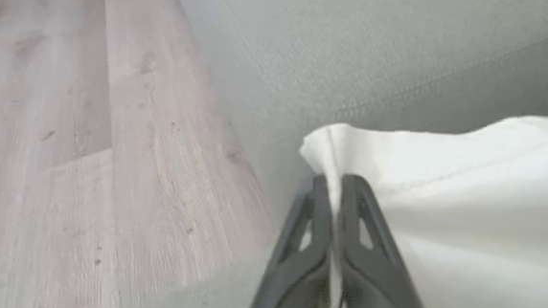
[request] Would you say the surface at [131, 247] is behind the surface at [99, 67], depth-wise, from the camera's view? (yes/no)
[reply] No.
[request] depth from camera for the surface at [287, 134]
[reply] About 0.500 meters.
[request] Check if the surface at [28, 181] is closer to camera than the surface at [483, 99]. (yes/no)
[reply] No.
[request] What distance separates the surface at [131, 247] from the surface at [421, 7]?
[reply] About 0.631 meters.
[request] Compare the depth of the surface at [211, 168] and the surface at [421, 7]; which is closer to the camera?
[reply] The surface at [421, 7].
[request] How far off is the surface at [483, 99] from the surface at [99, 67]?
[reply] About 1.249 meters.
